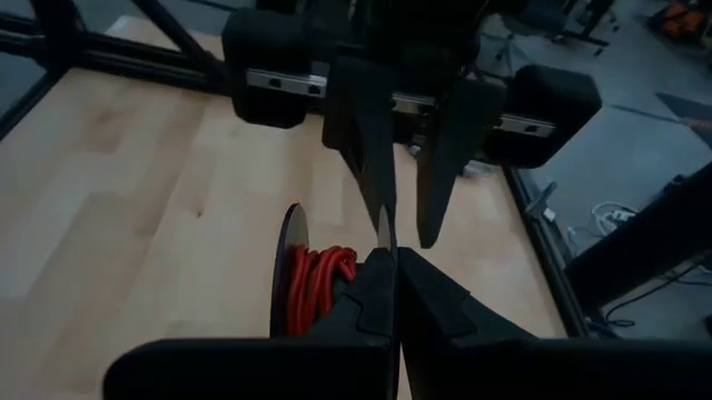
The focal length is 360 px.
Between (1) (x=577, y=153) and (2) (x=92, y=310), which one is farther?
(1) (x=577, y=153)

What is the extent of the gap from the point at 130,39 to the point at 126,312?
48.8 centimetres

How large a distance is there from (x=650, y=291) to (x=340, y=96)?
212.5 cm

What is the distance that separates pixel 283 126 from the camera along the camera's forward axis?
214 millimetres

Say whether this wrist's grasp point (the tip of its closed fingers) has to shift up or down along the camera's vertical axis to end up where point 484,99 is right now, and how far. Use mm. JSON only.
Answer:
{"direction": "up", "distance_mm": 67}

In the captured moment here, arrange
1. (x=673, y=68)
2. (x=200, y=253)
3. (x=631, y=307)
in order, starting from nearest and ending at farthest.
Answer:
1. (x=200, y=253)
2. (x=631, y=307)
3. (x=673, y=68)

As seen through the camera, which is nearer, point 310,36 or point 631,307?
point 310,36

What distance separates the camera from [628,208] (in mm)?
2126

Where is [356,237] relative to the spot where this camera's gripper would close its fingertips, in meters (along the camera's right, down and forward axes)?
(-0.014, 0.028, 0.369)

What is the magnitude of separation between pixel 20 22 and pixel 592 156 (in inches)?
110.81

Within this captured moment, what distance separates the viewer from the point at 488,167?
0.647 meters

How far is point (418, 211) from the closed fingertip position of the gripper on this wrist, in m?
0.067

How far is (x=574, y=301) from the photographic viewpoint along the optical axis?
48.3cm

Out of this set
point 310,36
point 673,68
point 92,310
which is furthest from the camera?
point 673,68

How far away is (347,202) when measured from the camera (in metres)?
0.512

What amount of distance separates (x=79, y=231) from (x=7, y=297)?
0.267ft

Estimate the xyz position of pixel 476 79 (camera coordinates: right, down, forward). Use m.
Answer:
(0.057, -0.059, 0.174)

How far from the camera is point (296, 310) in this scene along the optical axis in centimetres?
9.7

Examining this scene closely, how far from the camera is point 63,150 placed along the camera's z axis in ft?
1.449

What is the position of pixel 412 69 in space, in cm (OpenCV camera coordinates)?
(2.7, -6.7, 18.4)

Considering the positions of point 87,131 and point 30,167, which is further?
point 87,131

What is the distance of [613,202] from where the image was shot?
2147mm

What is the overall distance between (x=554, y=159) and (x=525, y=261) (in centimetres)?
204.0

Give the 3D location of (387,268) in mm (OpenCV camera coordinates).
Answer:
(7, 16, 86)

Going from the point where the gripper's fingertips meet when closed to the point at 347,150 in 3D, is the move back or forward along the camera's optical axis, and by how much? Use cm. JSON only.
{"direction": "forward", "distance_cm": 8.6}

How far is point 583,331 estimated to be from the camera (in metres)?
0.456

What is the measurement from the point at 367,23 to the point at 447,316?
16.3 centimetres
